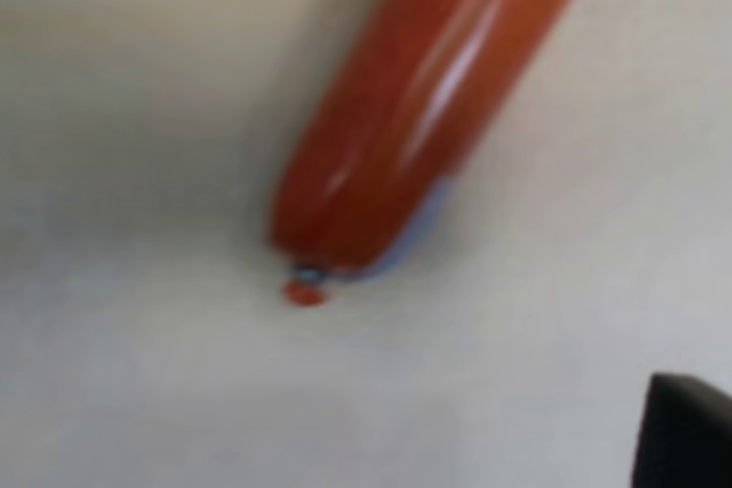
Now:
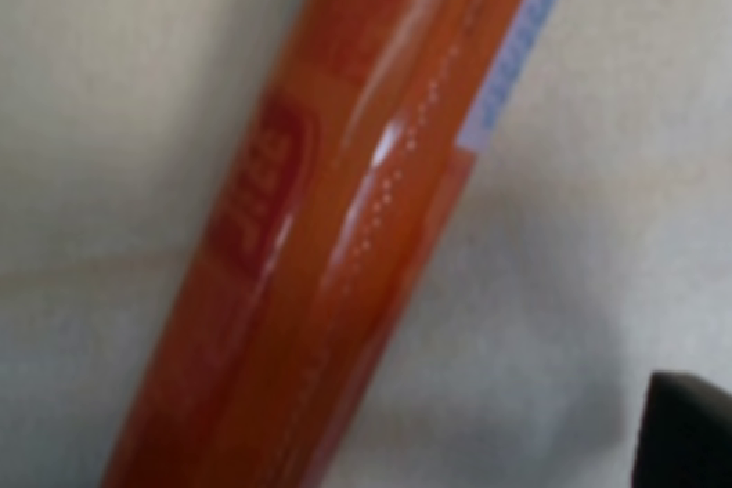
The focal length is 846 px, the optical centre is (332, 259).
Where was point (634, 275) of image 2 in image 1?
[714, 49]
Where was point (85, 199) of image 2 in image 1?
out of view
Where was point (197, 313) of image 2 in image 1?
[390, 14]
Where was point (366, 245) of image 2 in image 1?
out of view
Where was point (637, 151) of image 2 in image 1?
out of view
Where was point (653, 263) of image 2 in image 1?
[731, 41]
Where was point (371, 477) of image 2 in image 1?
[480, 201]
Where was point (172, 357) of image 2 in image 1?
[363, 51]
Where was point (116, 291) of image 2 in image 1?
[302, 19]
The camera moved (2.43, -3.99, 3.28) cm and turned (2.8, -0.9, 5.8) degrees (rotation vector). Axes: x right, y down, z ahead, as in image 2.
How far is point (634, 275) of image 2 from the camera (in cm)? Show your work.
Match in image 1: (714, 49)
Lens distortion: small
Corrected for the turn = (714, 49) rotated by (-2.8, 0.9, -5.8) degrees = (704, 53)
Parallax in y = 53 − 275 = -222 px
Pixels from centre = 53 − 259 = -206 px
Depth = (focal length × move down − pixels from centre × move ahead) ÷ parallax = (846 × (-3.99) − (-206) × 3.28) ÷ (-222) = (-3375.54 − (-675.68)) ÷ (-222) = -2699.86 ÷ (-222) = 12.2 cm
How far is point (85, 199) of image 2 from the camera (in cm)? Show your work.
Match in image 1: out of view, so can't triangulate
Depth by eye ≈ 12.1 cm
